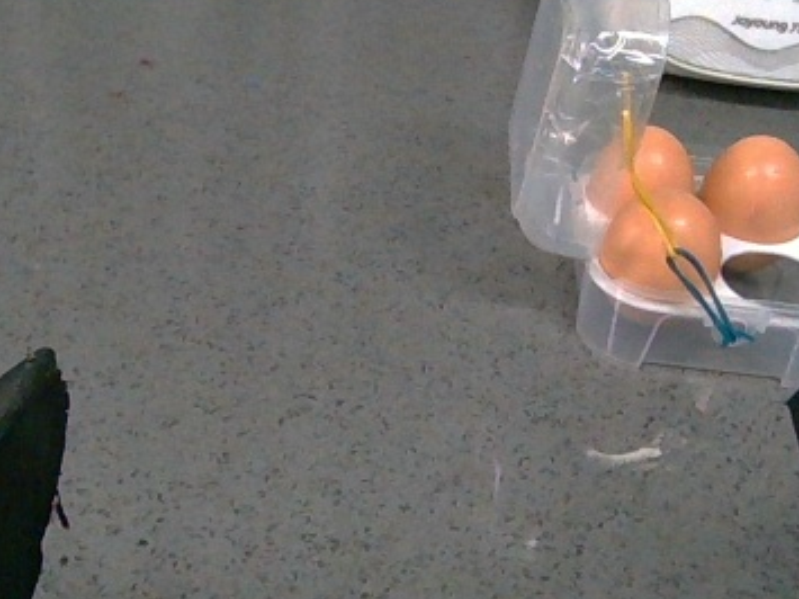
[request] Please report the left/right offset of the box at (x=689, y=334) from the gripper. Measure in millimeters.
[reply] 114 millimeters right
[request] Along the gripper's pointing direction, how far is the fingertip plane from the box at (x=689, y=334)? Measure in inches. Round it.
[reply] 7 inches
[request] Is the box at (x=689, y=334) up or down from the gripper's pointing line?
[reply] down
